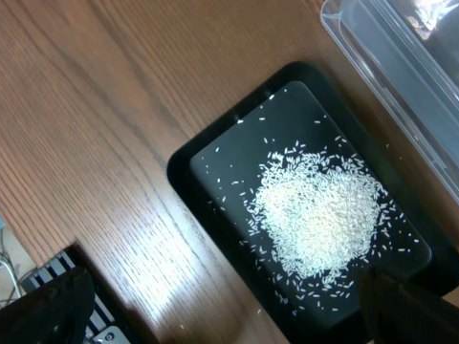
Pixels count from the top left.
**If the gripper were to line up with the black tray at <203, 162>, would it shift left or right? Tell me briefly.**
Left for the black tray at <203, 162>.

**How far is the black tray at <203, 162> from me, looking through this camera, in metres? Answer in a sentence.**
It's about 0.357 metres away.

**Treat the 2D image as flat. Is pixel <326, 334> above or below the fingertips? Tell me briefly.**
In the 2D image, pixel <326, 334> is below the fingertips.

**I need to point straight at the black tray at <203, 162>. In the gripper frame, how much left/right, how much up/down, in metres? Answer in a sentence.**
Move the gripper 0.023 metres to the left and 0.075 metres down.

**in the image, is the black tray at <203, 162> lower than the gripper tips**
No.

